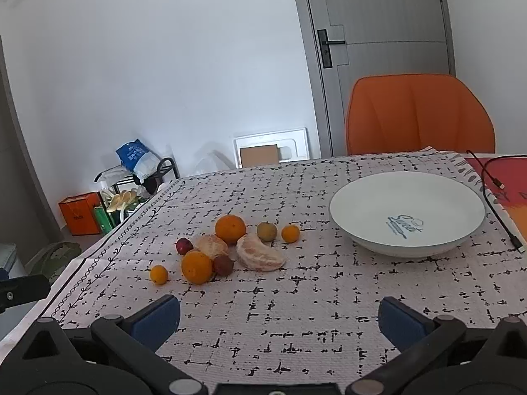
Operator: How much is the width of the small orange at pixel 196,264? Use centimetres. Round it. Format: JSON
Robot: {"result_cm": 4}
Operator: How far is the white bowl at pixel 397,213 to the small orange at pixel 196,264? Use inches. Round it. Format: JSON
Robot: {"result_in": 11}
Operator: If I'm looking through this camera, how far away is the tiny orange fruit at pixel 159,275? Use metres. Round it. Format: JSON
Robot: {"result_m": 0.38}
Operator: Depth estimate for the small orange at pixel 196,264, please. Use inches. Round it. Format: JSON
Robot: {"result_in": 14}
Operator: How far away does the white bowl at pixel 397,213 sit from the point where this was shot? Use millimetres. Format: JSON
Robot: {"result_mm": 423}
